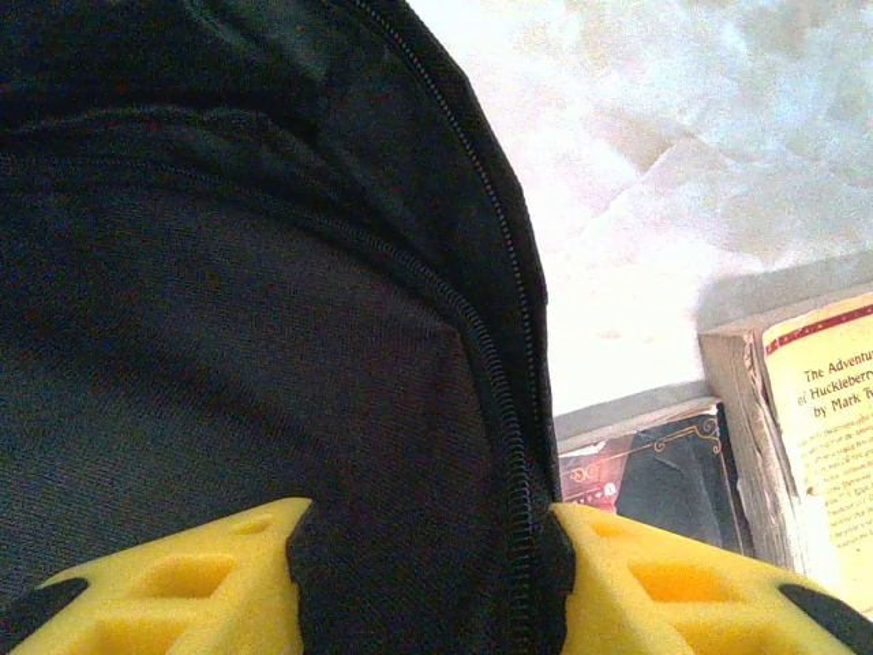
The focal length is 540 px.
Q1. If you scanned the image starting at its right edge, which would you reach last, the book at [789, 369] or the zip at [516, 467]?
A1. the zip

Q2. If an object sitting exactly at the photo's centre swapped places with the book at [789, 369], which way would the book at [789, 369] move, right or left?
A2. left

